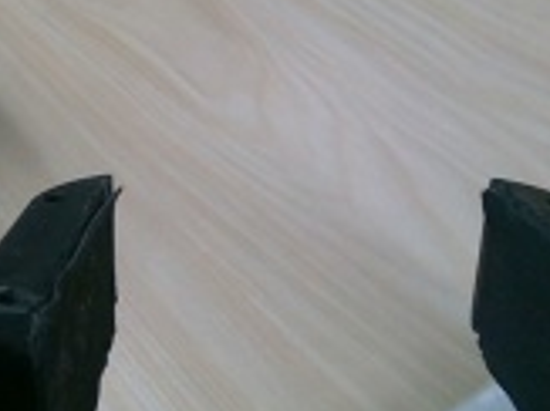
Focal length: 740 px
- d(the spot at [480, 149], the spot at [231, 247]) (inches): 3.6
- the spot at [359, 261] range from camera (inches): 9.5
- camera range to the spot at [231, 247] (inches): 10.0
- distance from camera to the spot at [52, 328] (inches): 2.7
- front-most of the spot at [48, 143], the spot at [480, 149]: spot at [480, 149]
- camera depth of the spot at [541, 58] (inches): 10.3
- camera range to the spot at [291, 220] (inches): 10.0
